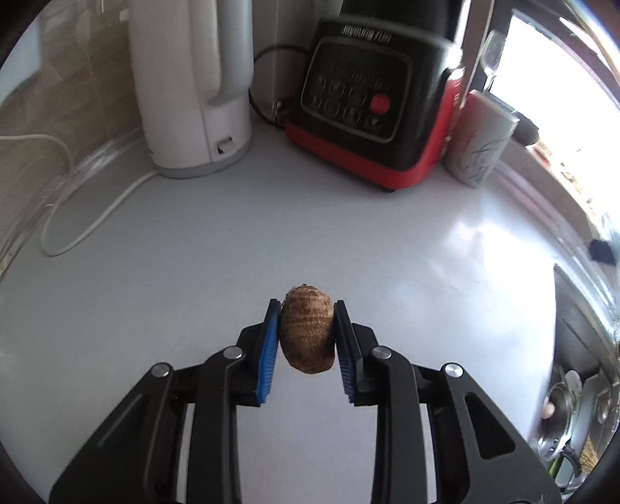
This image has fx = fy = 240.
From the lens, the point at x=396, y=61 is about 15.7 cm away.
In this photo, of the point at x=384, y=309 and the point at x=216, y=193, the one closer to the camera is the point at x=384, y=309.
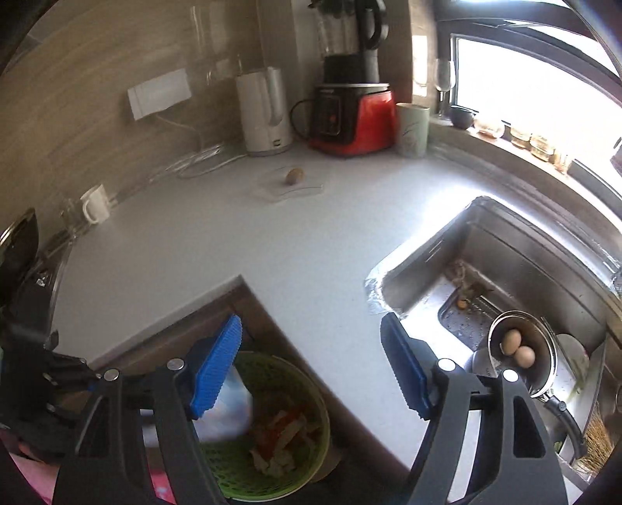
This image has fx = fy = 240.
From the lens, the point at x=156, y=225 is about 42.7 cm away.
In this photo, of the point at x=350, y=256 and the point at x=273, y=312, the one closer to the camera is the point at x=273, y=312.
